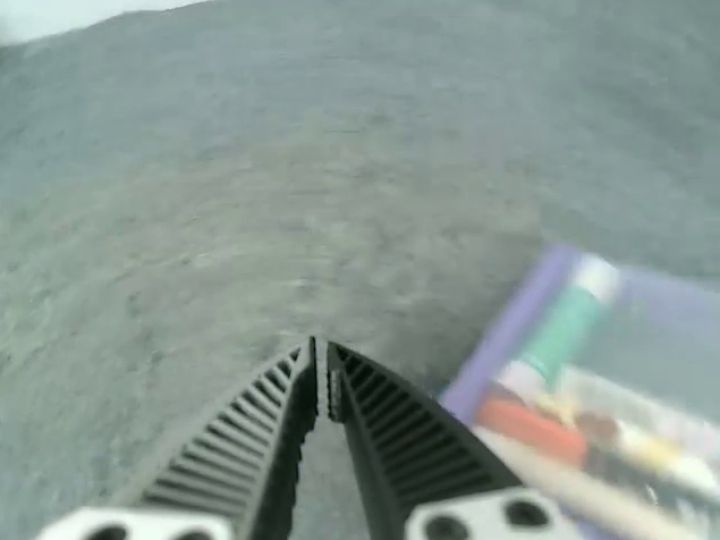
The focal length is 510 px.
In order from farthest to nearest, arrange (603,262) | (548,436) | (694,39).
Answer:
(694,39), (603,262), (548,436)

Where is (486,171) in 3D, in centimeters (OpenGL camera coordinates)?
(7.2, 5.6, -29.1)

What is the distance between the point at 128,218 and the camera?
0.983ft

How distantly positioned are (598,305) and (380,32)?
24.5 cm

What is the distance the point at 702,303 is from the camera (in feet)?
0.781

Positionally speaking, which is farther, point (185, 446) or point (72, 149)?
point (72, 149)

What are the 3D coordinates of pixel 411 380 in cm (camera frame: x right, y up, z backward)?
(2.3, -5.0, -23.2)

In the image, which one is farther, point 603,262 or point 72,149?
point 72,149

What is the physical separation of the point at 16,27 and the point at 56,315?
0.885ft

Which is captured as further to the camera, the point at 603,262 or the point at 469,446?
the point at 603,262

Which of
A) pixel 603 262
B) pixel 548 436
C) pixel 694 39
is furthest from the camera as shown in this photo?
pixel 694 39

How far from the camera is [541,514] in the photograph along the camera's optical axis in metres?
0.076

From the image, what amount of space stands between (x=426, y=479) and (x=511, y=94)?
288mm

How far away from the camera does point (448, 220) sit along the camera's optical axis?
276mm

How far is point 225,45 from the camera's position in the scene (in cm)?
37.9

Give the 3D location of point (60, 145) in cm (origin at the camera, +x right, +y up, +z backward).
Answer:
(-19.8, 8.2, -33.9)

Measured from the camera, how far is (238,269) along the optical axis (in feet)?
0.898

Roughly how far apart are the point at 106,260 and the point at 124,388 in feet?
0.262

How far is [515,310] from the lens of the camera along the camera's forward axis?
24.5 cm

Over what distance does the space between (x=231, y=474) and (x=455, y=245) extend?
7.92 inches

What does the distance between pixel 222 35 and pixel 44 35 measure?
0.493 feet

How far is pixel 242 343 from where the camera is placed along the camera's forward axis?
25.0 centimetres

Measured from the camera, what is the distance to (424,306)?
25.1 centimetres
